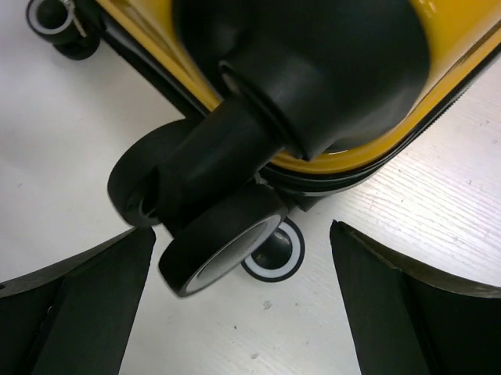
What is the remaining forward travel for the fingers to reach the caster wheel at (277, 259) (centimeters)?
4.8
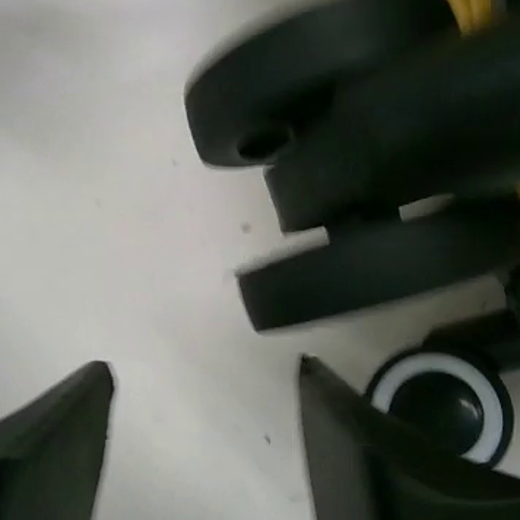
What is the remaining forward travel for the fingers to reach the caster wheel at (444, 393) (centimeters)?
3.1
